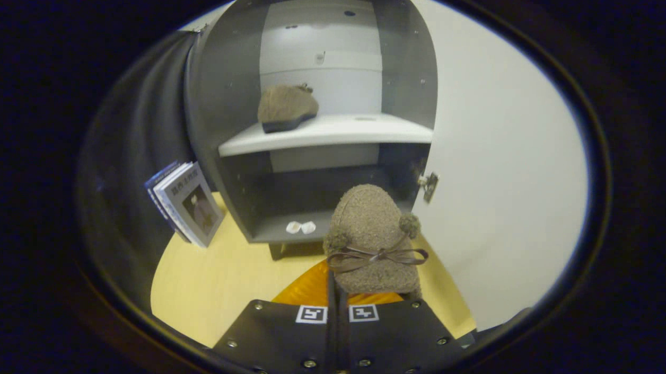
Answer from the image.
The depth of the orange mat @ <313, 286> is 9.5cm.
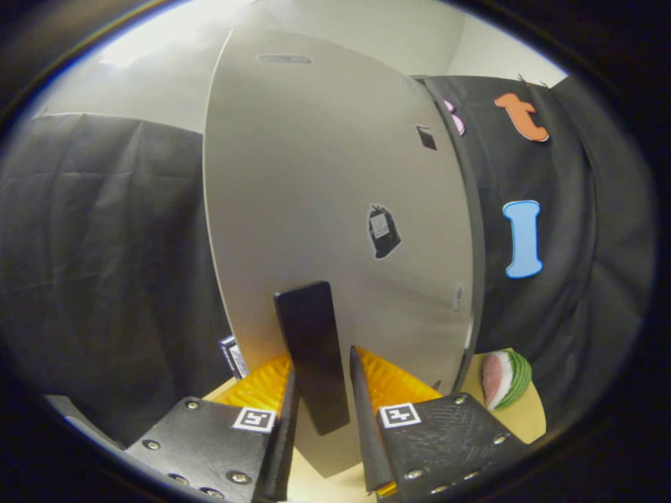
The depth of point <487, 124> is 62.6cm.
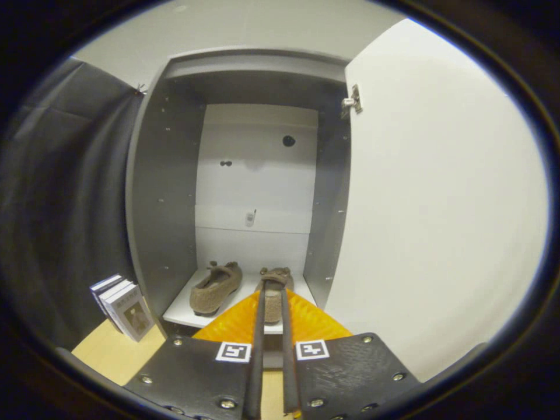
The depth of the metal hinge @ <353, 102> is 29.0cm.
